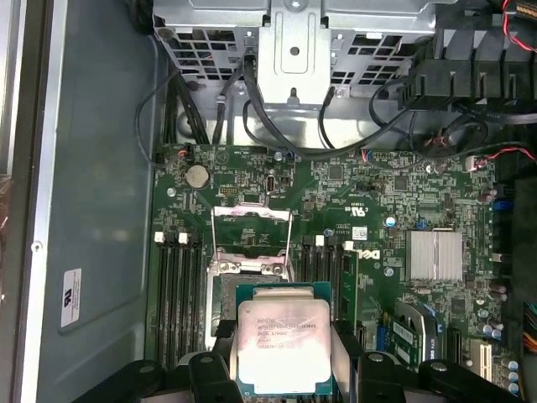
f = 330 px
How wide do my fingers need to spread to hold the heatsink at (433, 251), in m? Approx. 0.045 metres
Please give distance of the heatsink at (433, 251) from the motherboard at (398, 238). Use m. Approx. 0.030 metres
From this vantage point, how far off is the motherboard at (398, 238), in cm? Approx. 29.2 centimetres
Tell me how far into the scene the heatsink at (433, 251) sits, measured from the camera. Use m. Approx. 0.280 metres
